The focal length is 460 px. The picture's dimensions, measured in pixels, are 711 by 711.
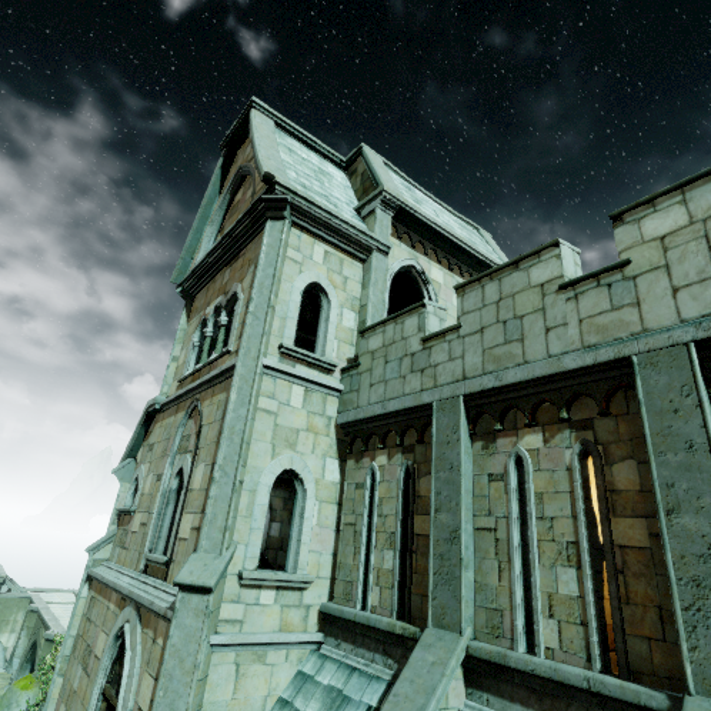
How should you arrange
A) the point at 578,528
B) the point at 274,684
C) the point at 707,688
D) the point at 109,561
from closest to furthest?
the point at 707,688 → the point at 578,528 → the point at 274,684 → the point at 109,561

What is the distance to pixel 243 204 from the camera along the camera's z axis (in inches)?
526

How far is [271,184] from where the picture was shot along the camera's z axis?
405 inches

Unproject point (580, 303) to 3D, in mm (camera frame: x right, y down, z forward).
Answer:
(3121, -738, 6399)

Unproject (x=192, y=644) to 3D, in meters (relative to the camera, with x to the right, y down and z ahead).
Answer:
(-2.50, 4.39, 7.04)

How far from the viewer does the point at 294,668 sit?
27.2ft

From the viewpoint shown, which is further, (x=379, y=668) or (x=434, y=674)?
(x=379, y=668)

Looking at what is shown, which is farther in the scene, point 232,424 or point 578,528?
point 232,424

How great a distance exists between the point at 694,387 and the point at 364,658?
254 inches

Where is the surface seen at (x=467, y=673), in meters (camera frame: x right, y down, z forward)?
(1.49, 4.23, 6.26)

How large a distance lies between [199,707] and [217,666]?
56cm

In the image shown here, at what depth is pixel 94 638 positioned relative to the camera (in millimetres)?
10795

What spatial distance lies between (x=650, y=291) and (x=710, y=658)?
12.6 ft

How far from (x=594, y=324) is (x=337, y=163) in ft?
37.5

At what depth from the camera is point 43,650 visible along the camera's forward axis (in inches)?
950

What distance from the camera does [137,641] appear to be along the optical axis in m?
8.48

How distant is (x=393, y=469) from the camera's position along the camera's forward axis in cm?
862

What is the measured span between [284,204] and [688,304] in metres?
7.95

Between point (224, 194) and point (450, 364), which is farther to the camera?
point (224, 194)

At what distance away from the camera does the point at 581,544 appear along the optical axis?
5.61 metres

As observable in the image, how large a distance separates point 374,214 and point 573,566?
9.56 m

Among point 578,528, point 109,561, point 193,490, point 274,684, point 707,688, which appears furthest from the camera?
point 109,561

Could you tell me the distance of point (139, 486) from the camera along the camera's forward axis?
12.6 m
